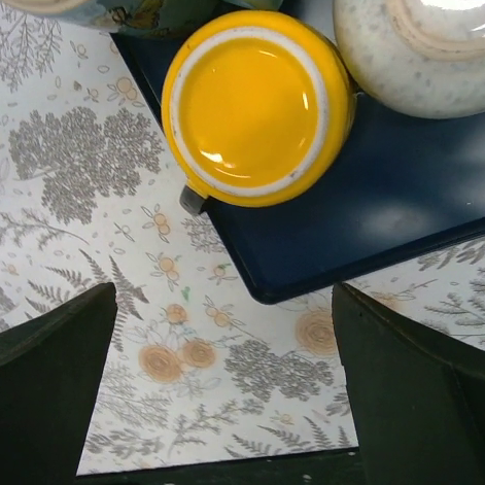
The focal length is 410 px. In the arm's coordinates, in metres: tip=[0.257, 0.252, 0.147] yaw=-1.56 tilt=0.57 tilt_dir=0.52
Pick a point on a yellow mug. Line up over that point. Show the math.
Yellow mug: at (260, 89)
Spot straight below the gripper: (286, 200)
Gap right in the picture ≈ 0.001 m
Gap up in the picture ≈ 0.070 m
Picture right, in the arm's axes = (cos(yaw), sin(yaw)) = (cos(-1.56), sin(-1.56)) = (0.011, -1.000)
Picture up, in the arm's axes = (-sin(yaw), cos(yaw)) = (1.000, 0.011)
Move = gap right × picture right + gap up × picture up = 0.001 × (0.011, -1.000) + 0.070 × (1.000, 0.011) = (0.070, 0.000) m
Target = tip + move = (0.257, 0.252) + (0.070, 0.000) = (0.327, 0.252) m
Distance to move = √(0.070² + 0.000²) = 0.070 m
Lined up already (within 0.02 m)? 0.070 ≥ 0.02, so no
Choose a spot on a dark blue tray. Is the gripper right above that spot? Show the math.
Dark blue tray: at (413, 186)
Spot straight below the gripper: (286, 200)
Gap right in the picture ≈ 0.076 m
Gap up in the picture ≈ 0.015 m
Picture right, in the arm's axes = (cos(yaw), sin(yaw)) = (cos(-1.56), sin(-1.56)) = (0.011, -1.000)
Picture up, in the arm's axes = (-sin(yaw), cos(yaw)) = (1.000, 0.011)
Move = gap right × picture right + gap up × picture up = 0.076 × (0.011, -1.000) + 0.015 × (1.000, 0.011) = (0.016, -0.076) m
Target = tip + move = (0.257, 0.252) + (0.016, -0.076) = (0.273, 0.176) m
Distance to move = √(0.016² + (-0.076)²) = 0.078 m
Lined up (within 0.02 m)? 0.078 ≥ 0.02, so no
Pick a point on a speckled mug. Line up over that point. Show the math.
Speckled mug: at (140, 13)
Spot straight below the gripper: (286, 200)
Gap right in the picture ≈ -0.059 m
Gap up in the picture ≈ 0.102 m
Picture right, in the arm's axes = (cos(yaw), sin(yaw)) = (cos(-1.56), sin(-1.56)) = (0.011, -1.000)
Picture up, in the arm's axes = (-sin(yaw), cos(yaw)) = (1.000, 0.011)
Move = gap right × picture right + gap up × picture up = -0.059 × (0.011, -1.000) + 0.102 × (1.000, 0.011) = (0.101, 0.060) m
Target = tip + move = (0.257, 0.252) + (0.101, 0.060) = (0.358, 0.312) m
Distance to move = √(0.101² + 0.060²) = 0.117 m
Lined up already (within 0.02 m)? 0.117 ≥ 0.02, so no
